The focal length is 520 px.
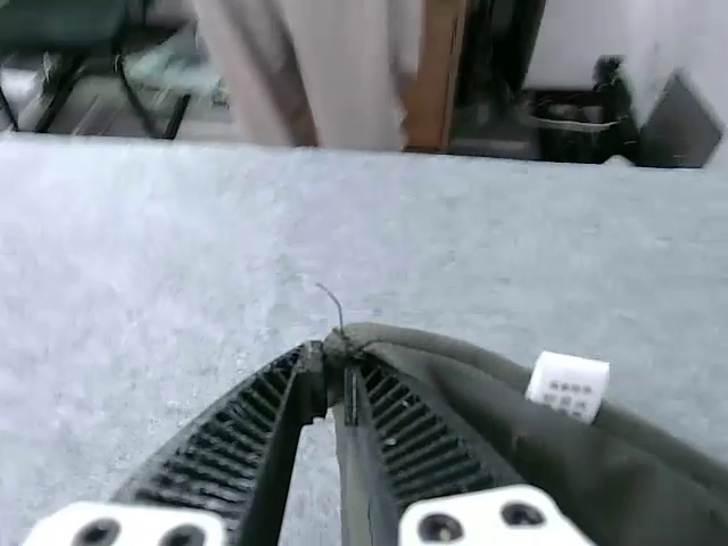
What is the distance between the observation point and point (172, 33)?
182.1cm

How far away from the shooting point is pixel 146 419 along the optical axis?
383mm

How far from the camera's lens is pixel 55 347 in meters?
0.431

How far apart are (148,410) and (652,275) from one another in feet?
1.328

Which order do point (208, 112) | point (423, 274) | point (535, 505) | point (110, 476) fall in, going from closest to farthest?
point (535, 505) → point (110, 476) → point (423, 274) → point (208, 112)

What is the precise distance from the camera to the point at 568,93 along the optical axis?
1564 millimetres

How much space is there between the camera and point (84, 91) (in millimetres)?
1719

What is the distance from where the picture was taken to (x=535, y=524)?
7.2cm

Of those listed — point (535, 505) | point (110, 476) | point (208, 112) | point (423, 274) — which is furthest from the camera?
point (208, 112)

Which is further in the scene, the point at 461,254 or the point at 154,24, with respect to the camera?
the point at 154,24

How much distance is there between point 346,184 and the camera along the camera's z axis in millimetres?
504

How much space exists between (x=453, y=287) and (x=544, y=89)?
1.401 m

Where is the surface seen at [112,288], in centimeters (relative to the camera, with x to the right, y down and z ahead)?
(-21.1, 1.9, 46.0)

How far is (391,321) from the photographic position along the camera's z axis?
1.357 feet

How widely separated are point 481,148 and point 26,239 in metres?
1.238

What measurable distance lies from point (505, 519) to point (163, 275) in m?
0.434

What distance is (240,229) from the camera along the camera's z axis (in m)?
0.485

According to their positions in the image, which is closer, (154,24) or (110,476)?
(110,476)

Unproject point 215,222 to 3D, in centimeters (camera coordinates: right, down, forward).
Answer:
(-12.9, -4.2, 49.3)

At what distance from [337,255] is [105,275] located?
21.1cm

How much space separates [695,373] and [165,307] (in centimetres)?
41.0

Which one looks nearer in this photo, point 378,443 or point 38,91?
point 378,443

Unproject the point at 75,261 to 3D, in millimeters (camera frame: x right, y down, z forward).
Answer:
(-255, -5, 483)
